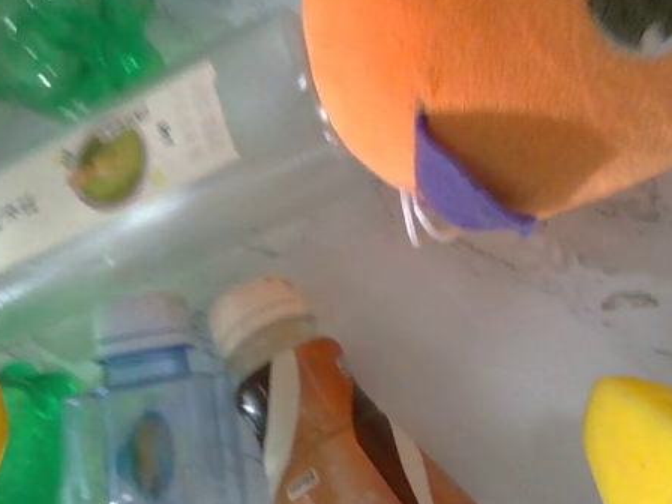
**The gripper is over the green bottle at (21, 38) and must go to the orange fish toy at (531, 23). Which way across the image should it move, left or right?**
Right.

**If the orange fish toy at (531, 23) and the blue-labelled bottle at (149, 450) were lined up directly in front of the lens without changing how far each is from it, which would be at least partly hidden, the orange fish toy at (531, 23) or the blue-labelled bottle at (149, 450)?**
The blue-labelled bottle.

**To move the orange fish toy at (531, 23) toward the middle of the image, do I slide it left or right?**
Left.

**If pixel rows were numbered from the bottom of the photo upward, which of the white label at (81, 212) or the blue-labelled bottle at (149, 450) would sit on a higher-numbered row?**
The white label.

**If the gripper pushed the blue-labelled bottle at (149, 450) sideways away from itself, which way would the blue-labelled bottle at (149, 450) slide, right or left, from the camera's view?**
Left.

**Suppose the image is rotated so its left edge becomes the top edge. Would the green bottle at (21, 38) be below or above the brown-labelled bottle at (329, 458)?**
Above.

